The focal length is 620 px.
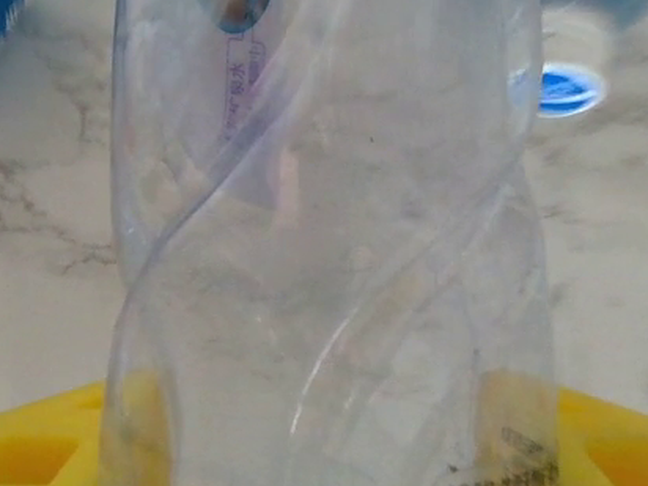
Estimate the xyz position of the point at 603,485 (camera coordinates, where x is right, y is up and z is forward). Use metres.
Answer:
(0.029, -0.025, 0.064)

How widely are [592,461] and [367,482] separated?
3.7 cm

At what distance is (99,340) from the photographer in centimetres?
18.1

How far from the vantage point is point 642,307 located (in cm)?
21.5

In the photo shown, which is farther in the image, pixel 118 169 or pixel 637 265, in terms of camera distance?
pixel 637 265

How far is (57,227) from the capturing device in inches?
7.33

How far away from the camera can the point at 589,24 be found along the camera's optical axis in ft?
0.605

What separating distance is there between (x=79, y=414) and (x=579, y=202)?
19.2 centimetres

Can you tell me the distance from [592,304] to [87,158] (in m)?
0.175

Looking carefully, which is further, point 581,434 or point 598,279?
point 598,279

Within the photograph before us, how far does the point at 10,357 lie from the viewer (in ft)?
0.577

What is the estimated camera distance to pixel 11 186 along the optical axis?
7.34 inches

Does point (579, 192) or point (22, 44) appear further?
point (579, 192)

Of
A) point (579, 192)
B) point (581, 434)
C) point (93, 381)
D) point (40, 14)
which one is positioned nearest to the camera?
point (581, 434)

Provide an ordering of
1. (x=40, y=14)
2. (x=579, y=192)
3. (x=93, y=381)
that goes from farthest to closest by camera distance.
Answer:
1. (x=579, y=192)
2. (x=40, y=14)
3. (x=93, y=381)

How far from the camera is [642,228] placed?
0.731ft

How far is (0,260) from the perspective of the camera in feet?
0.594

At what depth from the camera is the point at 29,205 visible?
0.186 m

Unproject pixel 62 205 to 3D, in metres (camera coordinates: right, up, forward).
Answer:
(-0.080, 0.012, 0.188)

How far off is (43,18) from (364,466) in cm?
20.4

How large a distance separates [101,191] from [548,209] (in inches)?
5.95

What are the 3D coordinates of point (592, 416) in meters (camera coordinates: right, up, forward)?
(0.033, -0.021, 0.077)
